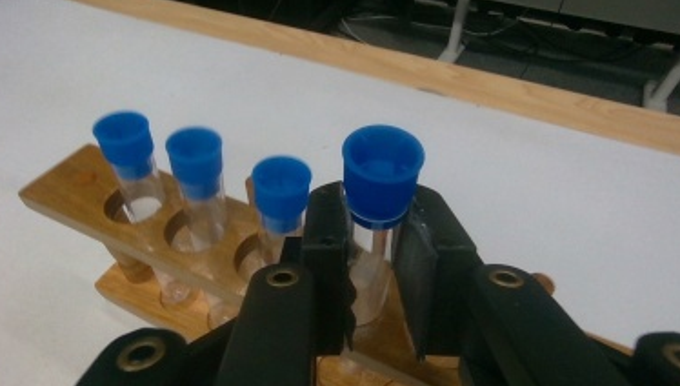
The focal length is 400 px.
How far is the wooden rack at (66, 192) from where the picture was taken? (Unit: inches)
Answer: approximately 6.0 inches
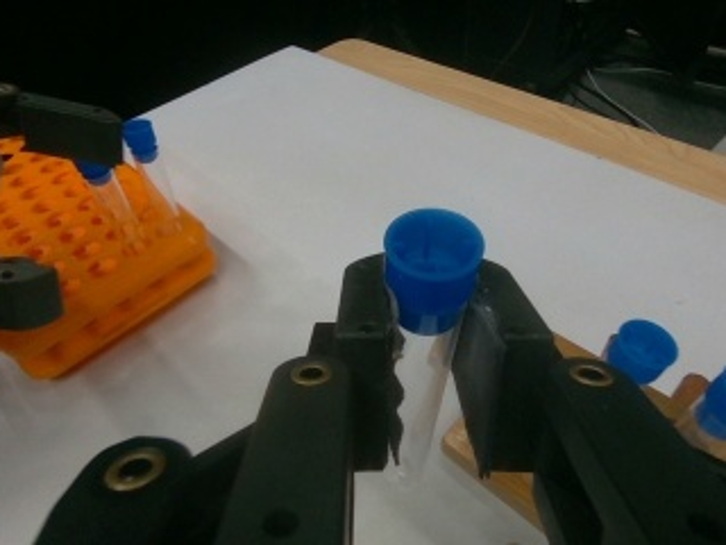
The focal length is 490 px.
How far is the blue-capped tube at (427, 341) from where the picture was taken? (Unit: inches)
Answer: approximately 3.4 inches
